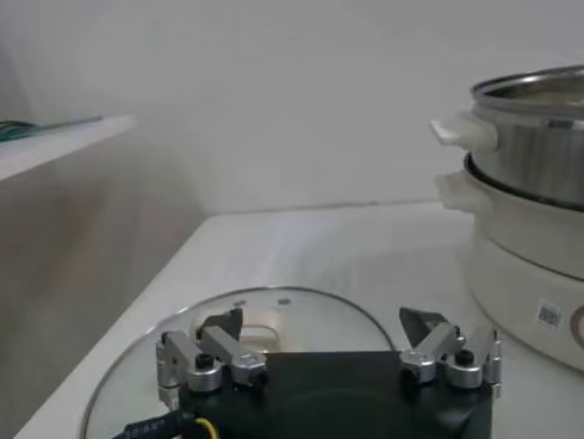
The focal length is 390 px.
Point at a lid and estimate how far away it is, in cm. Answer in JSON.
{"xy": [296, 319], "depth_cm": 43.3}
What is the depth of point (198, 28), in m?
0.64
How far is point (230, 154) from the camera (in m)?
0.72
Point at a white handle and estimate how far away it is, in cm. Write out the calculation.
Position in the image: (460, 130)
Edges: (434, 131), (496, 131)
Span in pixels = 496 - 434 = 62 px
Actual span ≈ 5.1 cm
Depth = focal length · actual span / span in pixels = 390 · 5.1 / 62 = 32.1 cm
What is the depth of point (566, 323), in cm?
30.7
